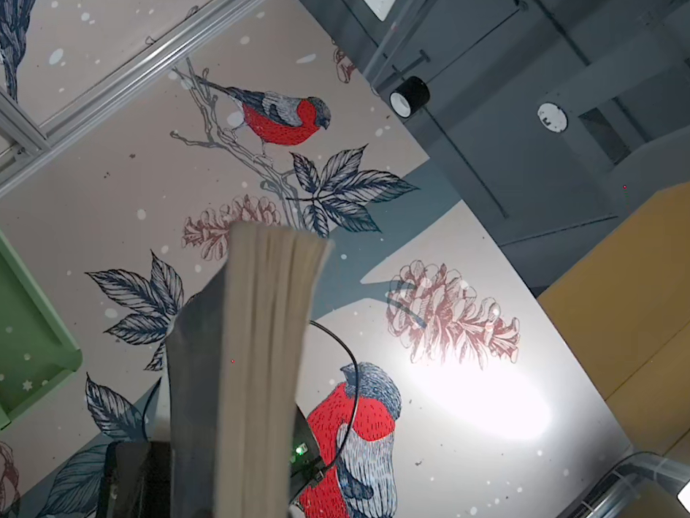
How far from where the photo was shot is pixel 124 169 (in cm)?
78.2

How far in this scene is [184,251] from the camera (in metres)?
0.789

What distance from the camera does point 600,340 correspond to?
1.409 meters

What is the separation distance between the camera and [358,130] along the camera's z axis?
0.877 meters

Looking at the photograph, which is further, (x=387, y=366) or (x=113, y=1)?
(x=387, y=366)

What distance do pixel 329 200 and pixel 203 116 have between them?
0.259 meters

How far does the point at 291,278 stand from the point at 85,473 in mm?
830

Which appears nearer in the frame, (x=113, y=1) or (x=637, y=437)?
(x=113, y=1)

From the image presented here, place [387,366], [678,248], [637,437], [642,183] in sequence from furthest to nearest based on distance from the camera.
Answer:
1. [642,183]
2. [678,248]
3. [637,437]
4. [387,366]

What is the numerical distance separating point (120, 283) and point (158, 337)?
106 mm

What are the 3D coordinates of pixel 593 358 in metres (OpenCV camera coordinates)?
(0.571, 0.221, 1.353)

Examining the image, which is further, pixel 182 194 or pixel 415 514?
pixel 415 514

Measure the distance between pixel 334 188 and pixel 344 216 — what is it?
4.9 centimetres

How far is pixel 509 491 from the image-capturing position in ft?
2.986

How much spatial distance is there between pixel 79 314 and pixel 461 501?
2.269ft

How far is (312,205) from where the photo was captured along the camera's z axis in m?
0.846

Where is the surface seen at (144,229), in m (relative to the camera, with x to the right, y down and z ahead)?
(-0.338, -0.046, 0.778)

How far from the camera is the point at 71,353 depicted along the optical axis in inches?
16.86

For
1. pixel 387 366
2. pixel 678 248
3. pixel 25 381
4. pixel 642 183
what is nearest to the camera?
pixel 25 381

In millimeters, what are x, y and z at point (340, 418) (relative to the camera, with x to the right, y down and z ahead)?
(-16, 242, 828)

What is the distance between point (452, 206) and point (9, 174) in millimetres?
751

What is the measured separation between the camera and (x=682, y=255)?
60.59 inches

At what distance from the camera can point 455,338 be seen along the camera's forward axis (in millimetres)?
887
